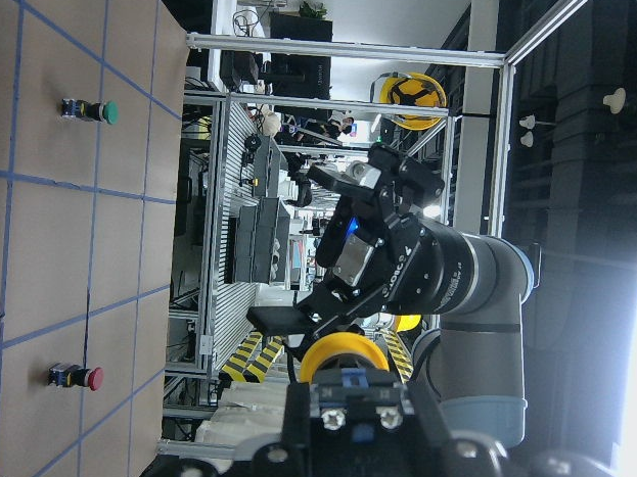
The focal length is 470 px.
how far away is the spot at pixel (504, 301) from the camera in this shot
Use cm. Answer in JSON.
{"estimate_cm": 40.8}
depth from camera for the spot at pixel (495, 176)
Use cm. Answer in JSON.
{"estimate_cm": 133.3}
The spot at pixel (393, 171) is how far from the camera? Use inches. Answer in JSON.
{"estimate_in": 11.5}
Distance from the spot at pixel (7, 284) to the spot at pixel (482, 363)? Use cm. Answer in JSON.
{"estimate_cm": 63.8}
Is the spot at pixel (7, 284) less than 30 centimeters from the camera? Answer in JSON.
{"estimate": false}
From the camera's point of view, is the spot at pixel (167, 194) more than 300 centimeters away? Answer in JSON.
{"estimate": false}
